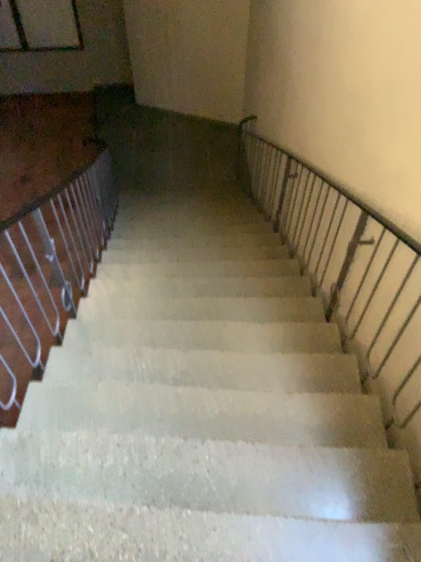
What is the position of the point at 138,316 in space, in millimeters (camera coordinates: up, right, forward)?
(-260, -454, 2988)

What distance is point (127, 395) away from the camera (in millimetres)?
2197

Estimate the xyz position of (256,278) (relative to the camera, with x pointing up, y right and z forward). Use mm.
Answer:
(-27, 356, 3561)

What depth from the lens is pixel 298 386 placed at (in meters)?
2.31

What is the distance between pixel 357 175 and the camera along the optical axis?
8.89 feet

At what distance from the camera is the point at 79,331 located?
109 inches

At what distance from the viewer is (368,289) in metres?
2.57

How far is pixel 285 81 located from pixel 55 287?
3017mm

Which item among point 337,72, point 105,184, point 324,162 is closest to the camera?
point 337,72

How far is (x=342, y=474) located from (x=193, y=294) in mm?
1750

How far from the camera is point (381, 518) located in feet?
5.49

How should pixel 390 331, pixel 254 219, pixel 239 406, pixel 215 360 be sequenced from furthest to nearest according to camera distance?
pixel 254 219 > pixel 215 360 > pixel 390 331 > pixel 239 406

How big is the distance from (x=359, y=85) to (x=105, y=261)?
2.32 meters

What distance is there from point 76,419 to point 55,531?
583 mm

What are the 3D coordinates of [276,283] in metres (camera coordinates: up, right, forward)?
(-0.06, 0.50, 3.50)

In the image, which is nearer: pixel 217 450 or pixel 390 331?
pixel 217 450

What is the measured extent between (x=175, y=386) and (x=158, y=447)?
0.45 metres

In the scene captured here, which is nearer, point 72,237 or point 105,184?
point 72,237

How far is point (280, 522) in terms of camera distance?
1.54 m

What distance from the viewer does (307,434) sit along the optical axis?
1978mm

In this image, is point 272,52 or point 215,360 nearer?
point 215,360

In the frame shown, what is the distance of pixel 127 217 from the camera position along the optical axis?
4953mm

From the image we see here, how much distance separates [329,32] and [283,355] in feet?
6.96
